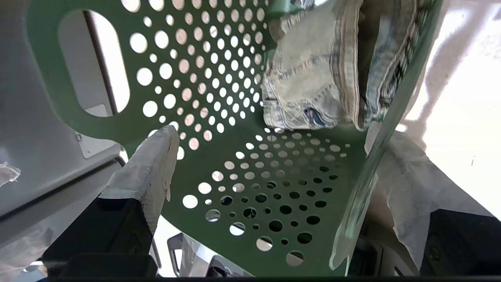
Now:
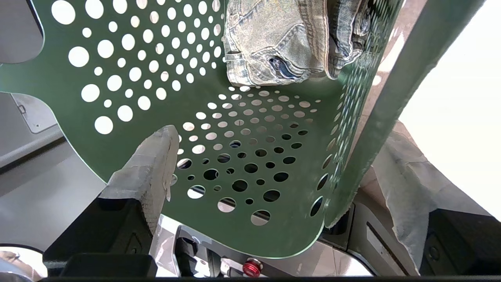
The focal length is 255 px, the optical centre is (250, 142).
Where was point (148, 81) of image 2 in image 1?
[199, 127]
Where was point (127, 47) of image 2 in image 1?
[186, 101]
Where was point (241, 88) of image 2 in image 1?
[276, 130]
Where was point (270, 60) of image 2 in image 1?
[304, 110]
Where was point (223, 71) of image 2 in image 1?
[260, 114]
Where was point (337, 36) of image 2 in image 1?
[366, 96]
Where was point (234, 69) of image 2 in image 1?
[271, 113]
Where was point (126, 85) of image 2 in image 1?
[182, 131]
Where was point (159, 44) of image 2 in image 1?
[210, 96]
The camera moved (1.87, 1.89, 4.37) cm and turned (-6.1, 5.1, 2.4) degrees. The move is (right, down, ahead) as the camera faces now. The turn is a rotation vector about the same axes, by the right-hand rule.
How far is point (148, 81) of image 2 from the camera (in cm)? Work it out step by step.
Same point in image 1: (199, 127)
Lens distortion: small
Corrected for the turn = (199, 127) rotated by (6.1, -5.1, -2.4) degrees = (173, 102)
Disparity in x = 173 − 148 = 25 px
Pixels from centre = 173 − 250 = -77 px
Depth = (focal length × move right − pixels from centre × move ahead) / disparity = (255 × 1.87 − (-77) × 4.37) / 25 = (476.85 − (-336.49)) / 25 = 813.34 / 25 = 32.5 cm
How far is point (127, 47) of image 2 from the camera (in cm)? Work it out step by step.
Same point in image 1: (186, 101)
Lens distortion: small
Corrected for the turn = (186, 101) rotated by (6.1, -5.1, -2.4) degrees = (157, 74)
Disparity in x = 157 − 127 = 30 px
Pixels from centre = 157 − 250 = -93 px
Depth = (focal length × move right − pixels from centre × move ahead) / disparity = (255 × 1.87 − (-93) × 4.37) / 30 = (476.85 − (-406.41)) / 30 = 883.26 / 30 = 29.4 cm
